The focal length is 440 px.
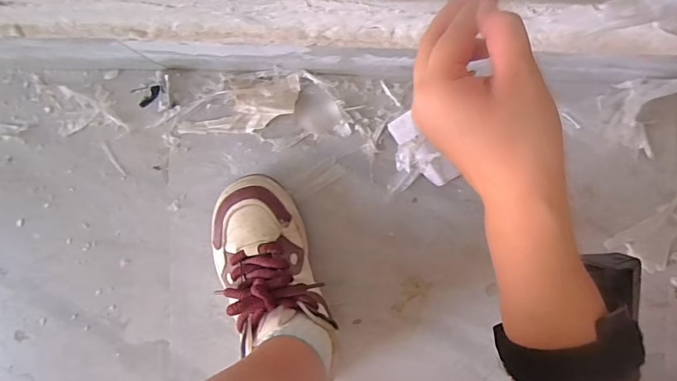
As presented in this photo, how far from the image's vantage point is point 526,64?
0.208 m

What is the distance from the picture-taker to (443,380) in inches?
20.13

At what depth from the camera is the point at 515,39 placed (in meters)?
0.209

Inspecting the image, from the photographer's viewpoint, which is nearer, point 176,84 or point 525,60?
point 525,60

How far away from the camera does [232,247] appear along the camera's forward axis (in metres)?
0.464

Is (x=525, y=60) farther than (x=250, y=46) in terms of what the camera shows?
No

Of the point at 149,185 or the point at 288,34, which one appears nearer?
the point at 288,34

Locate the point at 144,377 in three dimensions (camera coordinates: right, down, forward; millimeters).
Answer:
(-240, 232, 538)

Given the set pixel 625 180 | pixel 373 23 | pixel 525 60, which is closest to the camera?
pixel 525 60

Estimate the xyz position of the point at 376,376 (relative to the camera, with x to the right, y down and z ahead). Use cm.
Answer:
(4.6, 22.3, 52.1)

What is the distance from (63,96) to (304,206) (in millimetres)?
315

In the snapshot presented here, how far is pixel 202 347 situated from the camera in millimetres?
534

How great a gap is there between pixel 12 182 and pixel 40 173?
35 mm

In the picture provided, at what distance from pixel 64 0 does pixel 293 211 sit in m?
0.280

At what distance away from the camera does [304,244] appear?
485mm

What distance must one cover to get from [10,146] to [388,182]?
459mm

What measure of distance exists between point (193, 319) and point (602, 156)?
52.6 centimetres

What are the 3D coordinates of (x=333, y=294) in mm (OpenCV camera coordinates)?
(-6, 127, 531)

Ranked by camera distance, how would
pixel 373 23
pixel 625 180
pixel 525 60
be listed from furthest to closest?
pixel 625 180 → pixel 373 23 → pixel 525 60

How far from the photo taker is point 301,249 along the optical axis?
47.6cm

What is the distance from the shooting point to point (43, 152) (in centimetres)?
52.8

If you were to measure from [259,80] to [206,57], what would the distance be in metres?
0.071

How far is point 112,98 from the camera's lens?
0.519m
